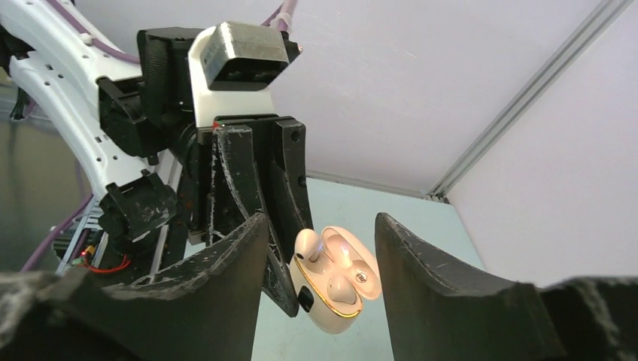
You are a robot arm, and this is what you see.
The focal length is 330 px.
Question: Under 2 cm from my fingertips to the white earbud seen at (x=341, y=293)? Reply YES or NO.
Answer: NO

Question: Work out how far the gripper fingertips are from the beige case seen at (x=333, y=315). Answer in centimeters. Leave out the unit.
Answer: 6.4

